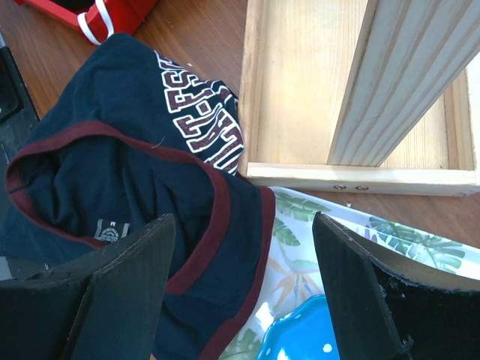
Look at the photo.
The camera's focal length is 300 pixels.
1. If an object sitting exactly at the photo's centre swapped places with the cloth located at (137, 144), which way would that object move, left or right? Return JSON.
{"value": "left"}
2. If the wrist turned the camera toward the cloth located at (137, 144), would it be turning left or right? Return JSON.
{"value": "left"}
